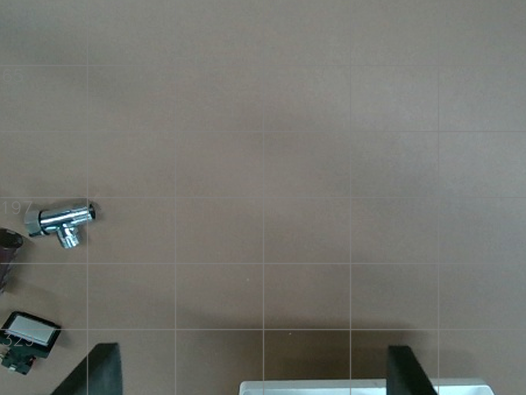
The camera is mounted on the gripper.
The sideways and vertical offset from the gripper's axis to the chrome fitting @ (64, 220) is 187 mm to the left and 22 mm up.
